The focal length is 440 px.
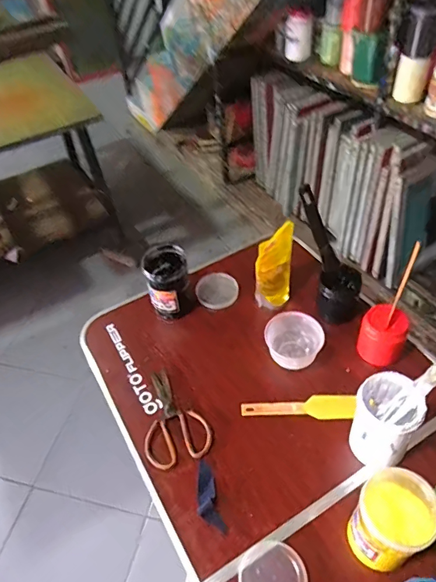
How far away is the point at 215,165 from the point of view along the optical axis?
250.1 cm

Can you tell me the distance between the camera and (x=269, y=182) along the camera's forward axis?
2.141 meters

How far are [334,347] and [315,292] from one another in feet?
0.414

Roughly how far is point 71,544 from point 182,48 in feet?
6.761

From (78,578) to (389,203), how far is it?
1.566 meters

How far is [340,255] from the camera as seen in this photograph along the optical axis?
6.195ft

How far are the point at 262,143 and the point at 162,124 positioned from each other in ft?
2.624

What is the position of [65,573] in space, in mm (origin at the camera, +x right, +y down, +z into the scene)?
(-458, 848, 1326)

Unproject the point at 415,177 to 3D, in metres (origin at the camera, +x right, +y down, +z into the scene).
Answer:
(0.685, -0.393, 1.533)

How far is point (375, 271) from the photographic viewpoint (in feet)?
5.828

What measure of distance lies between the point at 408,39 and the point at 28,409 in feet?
5.935

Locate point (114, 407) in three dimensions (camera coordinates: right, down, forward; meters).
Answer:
(-0.199, 0.225, 0.850)

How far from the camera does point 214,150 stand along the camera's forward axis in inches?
96.96

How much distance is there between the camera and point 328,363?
0.903 meters

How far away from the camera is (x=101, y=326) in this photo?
3.300 feet

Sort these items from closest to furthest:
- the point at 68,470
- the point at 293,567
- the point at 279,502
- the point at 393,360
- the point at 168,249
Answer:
the point at 293,567 → the point at 279,502 → the point at 393,360 → the point at 168,249 → the point at 68,470

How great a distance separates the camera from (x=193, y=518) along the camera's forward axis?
0.717m

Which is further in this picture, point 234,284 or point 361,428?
point 234,284

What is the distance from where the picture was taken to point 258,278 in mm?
945

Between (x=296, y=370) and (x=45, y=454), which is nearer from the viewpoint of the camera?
(x=296, y=370)

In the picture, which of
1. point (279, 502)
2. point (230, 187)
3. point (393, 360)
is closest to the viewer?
point (279, 502)

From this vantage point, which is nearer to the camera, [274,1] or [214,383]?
[214,383]

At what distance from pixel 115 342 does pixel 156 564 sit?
31.15 inches
